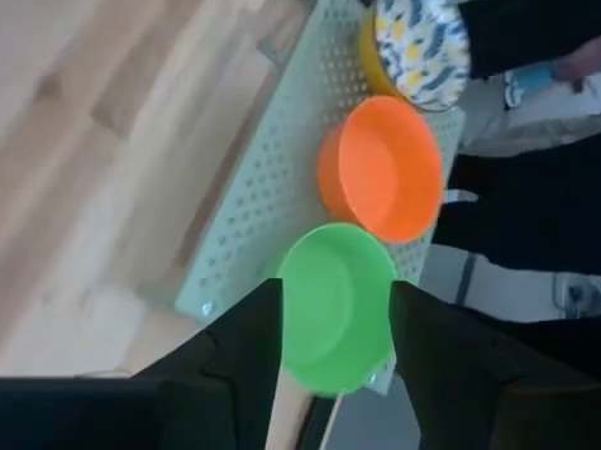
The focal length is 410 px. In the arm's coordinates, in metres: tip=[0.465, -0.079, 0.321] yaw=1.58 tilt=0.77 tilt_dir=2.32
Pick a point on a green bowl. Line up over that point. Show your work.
Green bowl: at (337, 271)
Going straight down, the gripper lands at: (100, 284)
Error right in the picture: about 0.155 m
Error up in the picture: about 0.012 m
Picture right, in the arm's axes = (cos(yaw), sin(yaw)) = (cos(1.58), sin(1.58)) = (-0.009, 1.000)
Picture up, in the arm's axes = (-sin(yaw), cos(yaw)) = (-1.000, -0.009)
Move = error right * picture right + error up * picture up = 0.155 * (-0.009, 1.000) + 0.012 * (-1.000, -0.009) = (-0.013, 0.155) m
Target = tip + move = (0.465, -0.079) + (-0.013, 0.155) = (0.452, 0.076) m
Distance to move = sqrt((-0.013)^2 + 0.155^2) = 0.156 m
Lined up already (within 0.02 m)? 0.156 >= 0.02, so no
